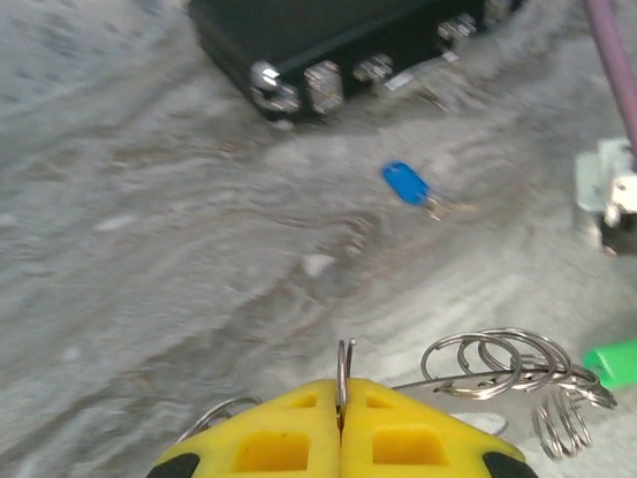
lens-to-blue key at <404, 182> distance (centimetres): 34.7
estimated depth of the black case at <349, 12> (centimetres): 38.8
the spot at pixel <631, 293> z distance from camera (centimetres): 27.1
nearer to lens (the spot at pixel <103, 458> / the spot at pixel <399, 43>): spot at pixel <103, 458>
depth to the spot at pixel <205, 406> (centimetres): 27.5
the blue key at <404, 182> ↔ the spot at pixel <17, 313> distance (centimetres): 30.7
